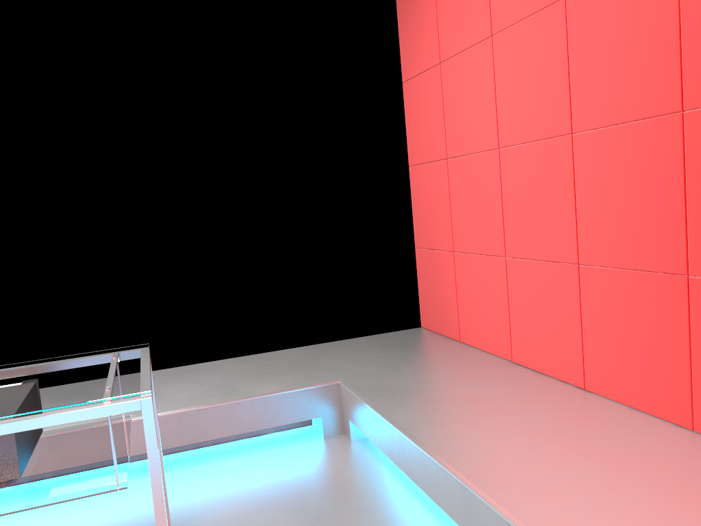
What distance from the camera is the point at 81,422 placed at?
100 inches

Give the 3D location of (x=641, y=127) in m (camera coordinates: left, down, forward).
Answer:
(-0.95, -0.44, 1.98)

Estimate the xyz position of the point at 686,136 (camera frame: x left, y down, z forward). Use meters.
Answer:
(-1.01, -0.38, 1.83)

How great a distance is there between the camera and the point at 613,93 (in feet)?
6.83

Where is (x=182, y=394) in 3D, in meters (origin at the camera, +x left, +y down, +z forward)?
(0.78, 0.61, 2.82)

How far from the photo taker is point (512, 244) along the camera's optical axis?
9.05 feet

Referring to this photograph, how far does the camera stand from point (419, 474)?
6.61 feet

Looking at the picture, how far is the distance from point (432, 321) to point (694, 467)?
6.60 ft

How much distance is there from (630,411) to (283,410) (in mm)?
1423

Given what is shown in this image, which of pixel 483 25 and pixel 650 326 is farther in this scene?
pixel 483 25

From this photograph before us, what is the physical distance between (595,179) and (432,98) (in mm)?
1330

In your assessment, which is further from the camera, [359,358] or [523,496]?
[359,358]

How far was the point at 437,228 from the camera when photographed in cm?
345

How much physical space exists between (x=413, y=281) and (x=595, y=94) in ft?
5.99

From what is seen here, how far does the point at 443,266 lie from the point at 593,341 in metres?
1.22

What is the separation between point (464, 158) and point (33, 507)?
2.41 metres

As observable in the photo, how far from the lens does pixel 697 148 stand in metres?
1.79

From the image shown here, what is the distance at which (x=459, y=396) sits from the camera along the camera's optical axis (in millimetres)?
2450

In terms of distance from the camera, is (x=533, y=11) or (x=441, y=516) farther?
(x=533, y=11)

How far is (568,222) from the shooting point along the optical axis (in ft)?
7.80

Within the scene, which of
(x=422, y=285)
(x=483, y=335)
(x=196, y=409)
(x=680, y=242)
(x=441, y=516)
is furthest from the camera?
(x=422, y=285)

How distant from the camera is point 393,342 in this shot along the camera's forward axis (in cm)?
348

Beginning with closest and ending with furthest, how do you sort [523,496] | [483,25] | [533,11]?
[523,496] → [533,11] → [483,25]
